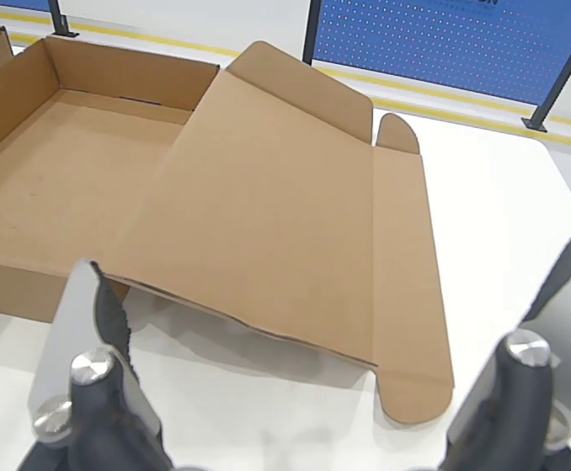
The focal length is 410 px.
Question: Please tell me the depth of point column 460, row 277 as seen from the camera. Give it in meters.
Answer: The camera sees point column 460, row 277 at a depth of 0.377 meters.

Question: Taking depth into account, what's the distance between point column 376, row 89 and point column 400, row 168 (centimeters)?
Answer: A string stretched from point column 376, row 89 to point column 400, row 168 would measure 207.2 centimeters.

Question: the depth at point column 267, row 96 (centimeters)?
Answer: Point column 267, row 96 appears at a camera distance of 47.5 centimeters.

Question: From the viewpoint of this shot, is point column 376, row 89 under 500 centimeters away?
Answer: yes

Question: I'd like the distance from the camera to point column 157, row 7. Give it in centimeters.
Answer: The range from the camera to point column 157, row 7 is 232.8 centimeters.

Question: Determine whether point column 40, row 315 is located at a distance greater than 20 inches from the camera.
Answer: no

